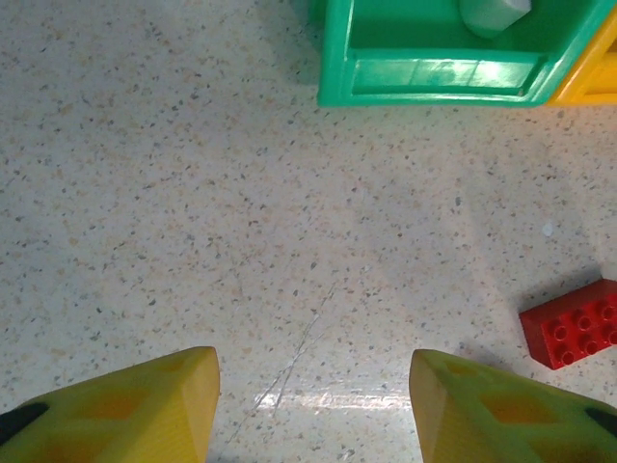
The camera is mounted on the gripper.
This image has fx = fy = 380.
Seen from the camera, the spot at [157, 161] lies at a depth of 7.9 inches.
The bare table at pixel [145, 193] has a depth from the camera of 8.0 inches.
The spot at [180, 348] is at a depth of 8.3 inches.
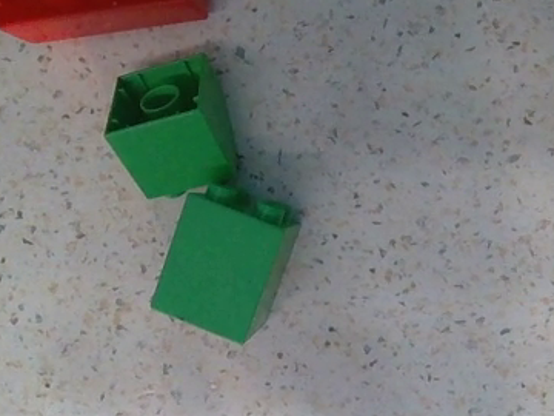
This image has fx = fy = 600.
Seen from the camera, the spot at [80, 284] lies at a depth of 9.0 inches.
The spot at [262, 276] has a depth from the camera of 7.2 inches.
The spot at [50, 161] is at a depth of 9.0 inches.
